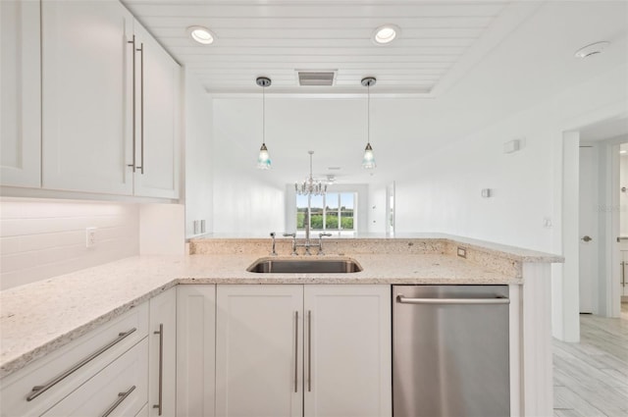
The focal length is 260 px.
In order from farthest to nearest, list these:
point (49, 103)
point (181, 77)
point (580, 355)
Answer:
point (580, 355) > point (181, 77) > point (49, 103)

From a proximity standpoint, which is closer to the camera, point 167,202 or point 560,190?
point 167,202

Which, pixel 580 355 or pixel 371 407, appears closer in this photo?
pixel 371 407

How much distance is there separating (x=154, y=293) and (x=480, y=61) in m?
2.53

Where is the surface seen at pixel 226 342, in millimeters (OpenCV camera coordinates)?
(-451, 690, 1320)

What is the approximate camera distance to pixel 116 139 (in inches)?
50.8

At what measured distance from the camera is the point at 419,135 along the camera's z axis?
386 cm

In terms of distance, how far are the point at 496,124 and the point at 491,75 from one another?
156 cm

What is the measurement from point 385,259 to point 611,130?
295 cm

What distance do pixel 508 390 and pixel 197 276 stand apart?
1.69 meters

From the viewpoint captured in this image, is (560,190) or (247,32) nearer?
(247,32)

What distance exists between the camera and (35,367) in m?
0.69

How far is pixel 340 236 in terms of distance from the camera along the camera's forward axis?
2061 millimetres

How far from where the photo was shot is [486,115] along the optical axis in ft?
10.1

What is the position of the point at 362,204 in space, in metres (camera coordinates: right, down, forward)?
(2.04, -0.17, 10.82)

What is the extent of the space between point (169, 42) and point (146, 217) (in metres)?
1.22

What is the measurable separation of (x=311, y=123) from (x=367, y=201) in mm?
7883

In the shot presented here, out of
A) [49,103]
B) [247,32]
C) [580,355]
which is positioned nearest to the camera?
[49,103]

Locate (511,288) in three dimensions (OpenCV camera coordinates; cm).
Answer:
(101, 41, 132)

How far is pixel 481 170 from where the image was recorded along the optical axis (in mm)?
3707

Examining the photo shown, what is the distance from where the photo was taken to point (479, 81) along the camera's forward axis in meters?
2.23

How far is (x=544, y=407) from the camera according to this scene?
1271mm

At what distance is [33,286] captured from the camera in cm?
115
